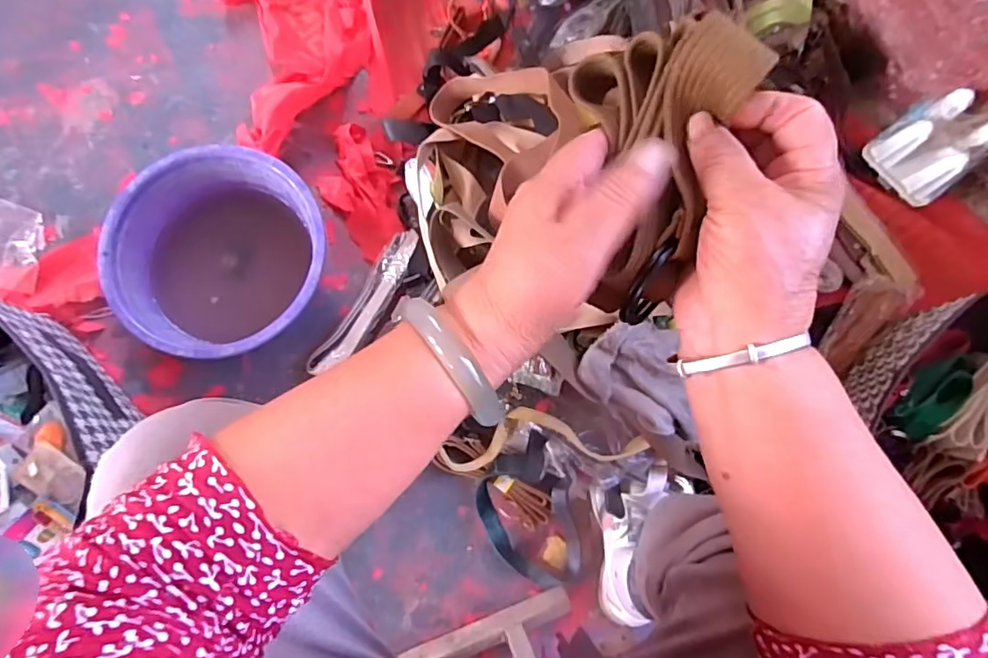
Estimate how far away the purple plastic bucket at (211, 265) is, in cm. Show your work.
Endpoints: (96, 253), (326, 251)
Physical span ≈ 32.8 cm
Apparent span = √((326 - 96)² + (253 - 251)²) = 230 px
Focal length ≈ 560 px
Depth = focal length · physical span / apparent span = 560 · 32.8 / 230 = 79.9 cm
